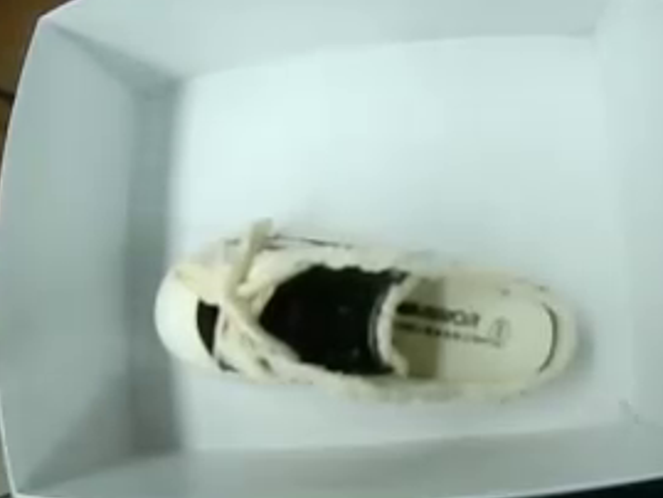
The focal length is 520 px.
Query: Give me the direct distance from the box located at (99, 188) to the point at (555, 462). Give it in centimetres. Just the number.
Result: 35.0
Query: Would the box located at (99, 188) be farther from the viewpoint than the point at (464, 334)?
Result: yes
Query: How do the point at (390, 85) and the point at (407, 269) compare, which is closer to the camera?
Result: point at (407, 269)
Query: Of the point at (402, 287) and the point at (385, 109), which is a longer way from the camera?
Result: point at (385, 109)
